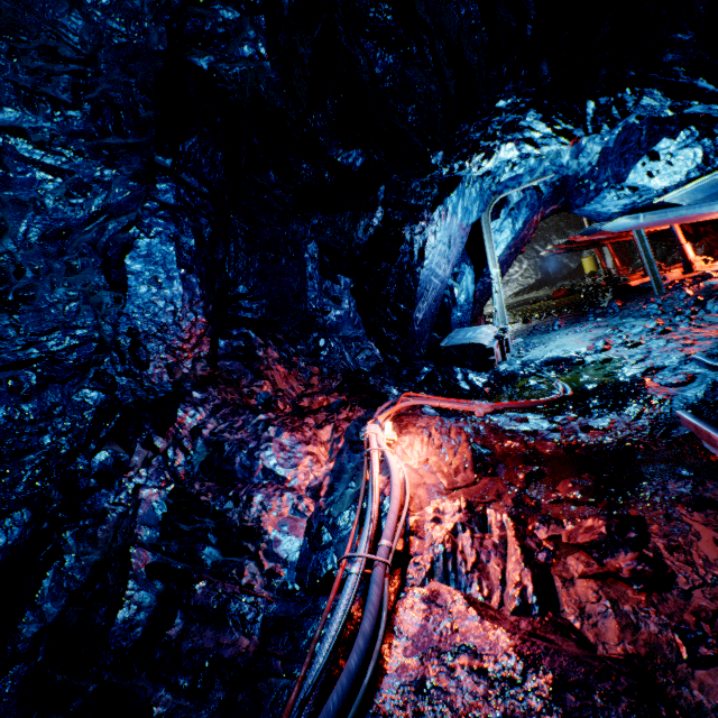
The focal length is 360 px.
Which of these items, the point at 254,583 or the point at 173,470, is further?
the point at 173,470

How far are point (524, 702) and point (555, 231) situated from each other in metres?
26.3

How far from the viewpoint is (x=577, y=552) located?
242 centimetres

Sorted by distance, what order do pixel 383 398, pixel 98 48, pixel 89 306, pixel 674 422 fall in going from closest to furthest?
pixel 98 48 → pixel 89 306 → pixel 674 422 → pixel 383 398

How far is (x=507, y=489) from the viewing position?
314 centimetres

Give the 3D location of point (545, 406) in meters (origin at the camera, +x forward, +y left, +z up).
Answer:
(4.83, -2.51, -0.64)

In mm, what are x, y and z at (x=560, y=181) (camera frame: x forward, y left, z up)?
(8758, -4913, 4338)

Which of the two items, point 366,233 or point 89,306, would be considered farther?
point 366,233

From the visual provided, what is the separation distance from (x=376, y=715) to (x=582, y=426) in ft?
11.8

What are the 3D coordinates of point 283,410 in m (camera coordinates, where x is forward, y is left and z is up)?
(4.40, 0.93, -0.63)

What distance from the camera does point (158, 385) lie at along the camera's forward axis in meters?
3.56

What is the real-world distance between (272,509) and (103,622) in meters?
1.15

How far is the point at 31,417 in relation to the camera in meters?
2.54

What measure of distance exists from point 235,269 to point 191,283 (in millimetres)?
1063

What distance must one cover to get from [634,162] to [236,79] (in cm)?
638

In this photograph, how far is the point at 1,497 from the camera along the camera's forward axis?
2.31 metres

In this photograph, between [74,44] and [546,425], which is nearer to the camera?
[74,44]

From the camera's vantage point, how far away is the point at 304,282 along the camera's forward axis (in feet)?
18.1

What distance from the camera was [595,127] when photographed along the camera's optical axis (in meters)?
4.21

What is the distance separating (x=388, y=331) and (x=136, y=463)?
18.0 feet

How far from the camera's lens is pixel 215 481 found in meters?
3.16

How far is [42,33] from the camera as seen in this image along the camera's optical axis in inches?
75.8

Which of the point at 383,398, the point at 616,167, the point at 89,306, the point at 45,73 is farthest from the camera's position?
the point at 616,167
